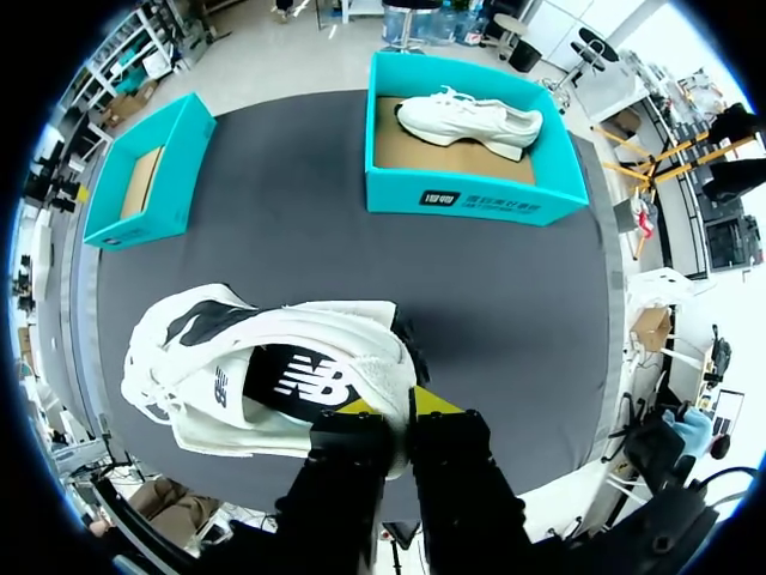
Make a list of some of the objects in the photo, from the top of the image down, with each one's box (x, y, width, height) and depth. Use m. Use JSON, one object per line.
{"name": "teal shoe box", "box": [365, 53, 224, 173], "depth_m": 0.397}
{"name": "white sneaker", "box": [395, 86, 147, 76], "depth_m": 0.371}
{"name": "cardboard box", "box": [375, 97, 160, 87], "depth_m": 0.427}

